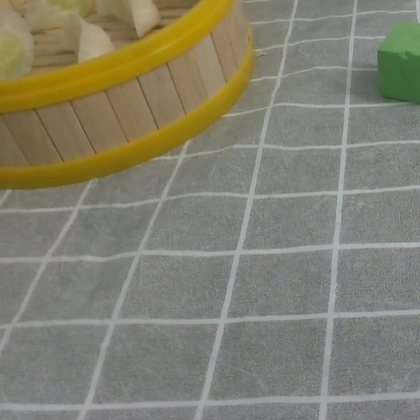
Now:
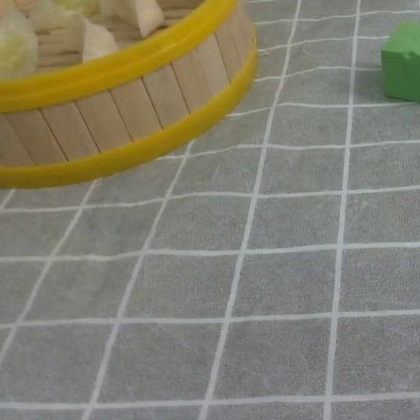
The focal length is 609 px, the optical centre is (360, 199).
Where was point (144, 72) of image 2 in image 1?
[139, 72]
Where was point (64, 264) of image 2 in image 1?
[60, 264]
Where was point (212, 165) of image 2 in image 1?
[208, 165]
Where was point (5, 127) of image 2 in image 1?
[0, 127]
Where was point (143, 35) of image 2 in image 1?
[139, 35]
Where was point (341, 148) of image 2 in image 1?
[337, 148]
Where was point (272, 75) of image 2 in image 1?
[268, 75]
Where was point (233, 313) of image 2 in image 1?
[229, 314]
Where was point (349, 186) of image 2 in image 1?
[345, 186]
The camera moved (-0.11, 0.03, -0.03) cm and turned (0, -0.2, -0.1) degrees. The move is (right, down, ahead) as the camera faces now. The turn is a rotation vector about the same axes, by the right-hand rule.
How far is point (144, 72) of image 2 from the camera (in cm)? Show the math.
In image 1: (139, 72)
Lens distortion: small
Without the rotation = (139, 72) rotated by (0, 0.2, 0.1) degrees = (142, 72)
Disparity in x = 142 - 144 = -2 px, too small to triangulate
Depth: about 33.3 cm
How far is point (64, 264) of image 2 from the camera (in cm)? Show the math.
In image 1: (60, 264)
Lens distortion: small
Without the rotation = (60, 264) rotated by (0, 0.2, 0.1) degrees = (63, 263)
Disparity in x = 63 - 64 = -1 px, too small to triangulate
Depth: about 30.9 cm
